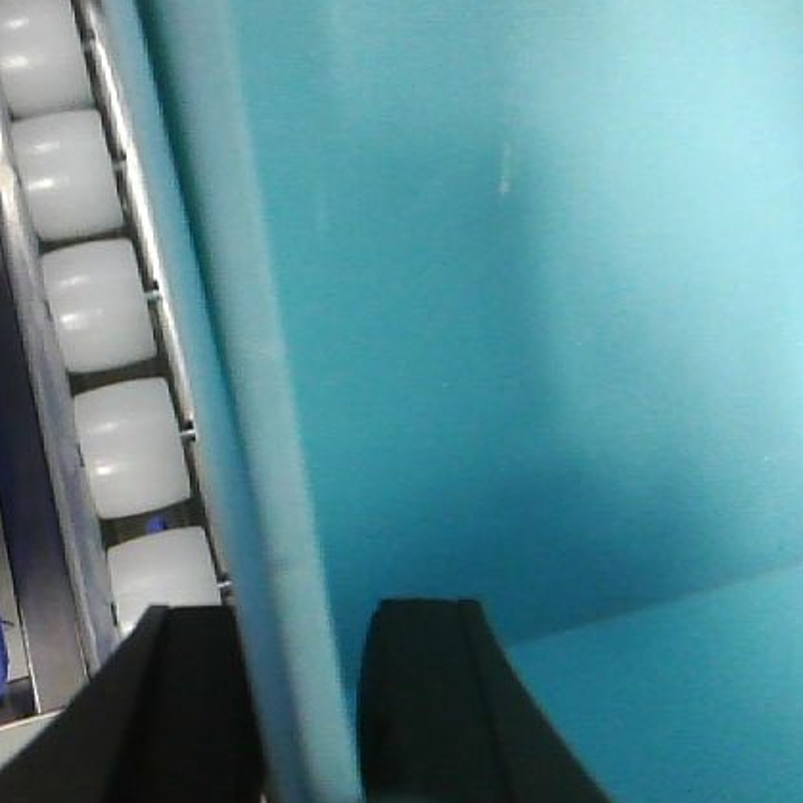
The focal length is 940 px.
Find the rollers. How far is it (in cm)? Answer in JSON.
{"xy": [102, 303], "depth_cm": 24.5}
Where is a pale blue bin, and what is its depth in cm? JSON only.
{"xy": [570, 324], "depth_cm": 20.9}
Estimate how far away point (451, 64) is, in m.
0.184
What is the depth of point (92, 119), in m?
0.258
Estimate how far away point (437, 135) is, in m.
0.184
